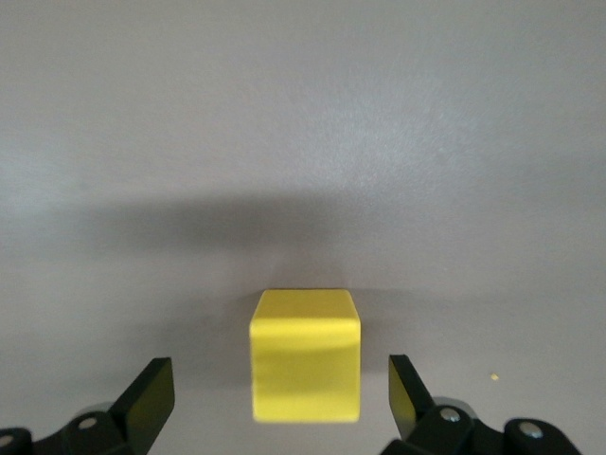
### So is point <276, 293> further from the camera than 100 millimeters, would you say?
Yes

### Please estimate how far point <276, 293> lies from point <410, 100>. (Unit: mm) A rough figure will do.
126 millimeters

### Camera-to-point <147, 182> range in mm? A rough figure will do.
201 millimeters

### Distance, point <502, 327> to point <163, 202> in mm? A rough figure will do.
204 millimeters

### I want to know how far point <118, 289> is from the camera. (Unit: mm) A rough figure will do.
208 millimeters

### Estimate depth: point <502, 327>. (Unit: mm) A rough figure will do.
208 millimeters

### Report the depth value at point <163, 202>. (Unit: mm) A rough figure will do.
202 millimeters

